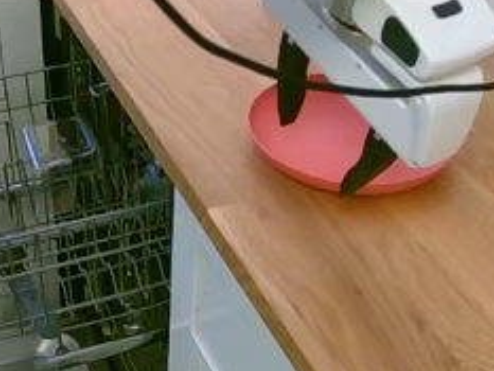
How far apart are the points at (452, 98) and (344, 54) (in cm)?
9.2
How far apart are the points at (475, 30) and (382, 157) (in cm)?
13.9
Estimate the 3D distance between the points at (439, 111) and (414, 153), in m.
0.042
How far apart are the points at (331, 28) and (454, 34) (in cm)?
10.6
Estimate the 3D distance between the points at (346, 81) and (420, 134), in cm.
7.8
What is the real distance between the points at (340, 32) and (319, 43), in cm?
2.6
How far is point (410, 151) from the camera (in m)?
0.550
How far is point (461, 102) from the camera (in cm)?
52.0
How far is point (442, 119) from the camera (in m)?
0.521
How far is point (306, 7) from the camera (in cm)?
61.0
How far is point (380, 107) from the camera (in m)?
0.566
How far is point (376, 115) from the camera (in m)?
0.573
